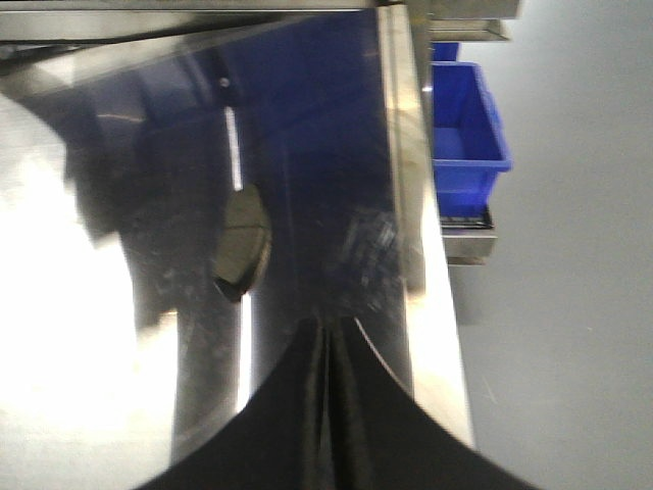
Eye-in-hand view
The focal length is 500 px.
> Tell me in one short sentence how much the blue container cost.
I can't tell its price from a photo.
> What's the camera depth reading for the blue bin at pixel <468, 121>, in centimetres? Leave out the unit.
133.3
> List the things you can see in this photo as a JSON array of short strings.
["shiny metal surface", "small brownish object", "blue bin", "grey floor", "dark gripper"]
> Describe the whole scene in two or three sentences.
A shiny metal surface with bright glare and dark bluish reflections fills most of the view, and a small brownish object lies on it. To the right, beyond the edge of the surface, there is a blue bin and a plain grey floor. The dark tip of a gripper reaches in from the bottom of the photo.
